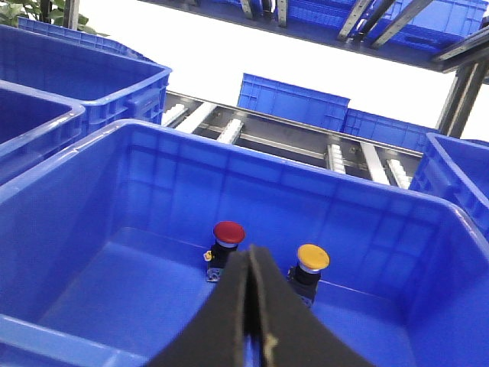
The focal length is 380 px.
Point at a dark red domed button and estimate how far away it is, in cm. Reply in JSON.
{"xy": [228, 231], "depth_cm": 45.4}
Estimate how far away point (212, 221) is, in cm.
50.9
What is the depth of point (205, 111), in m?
1.066
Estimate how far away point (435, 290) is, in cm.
42.9
